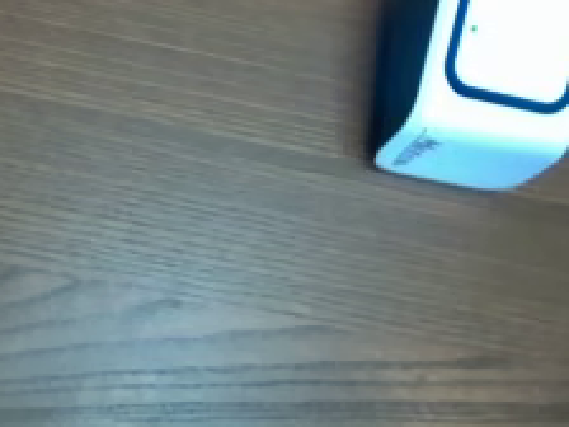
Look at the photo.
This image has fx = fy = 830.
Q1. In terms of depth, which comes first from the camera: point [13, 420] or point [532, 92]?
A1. That's point [13, 420].

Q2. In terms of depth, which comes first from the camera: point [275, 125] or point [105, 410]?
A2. That's point [105, 410].

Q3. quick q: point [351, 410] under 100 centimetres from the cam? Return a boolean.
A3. True

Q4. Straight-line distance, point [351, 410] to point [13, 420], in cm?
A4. It's about 17.8 centimetres.

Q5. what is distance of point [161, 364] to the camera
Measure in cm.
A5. Estimated at 41.2 centimetres.

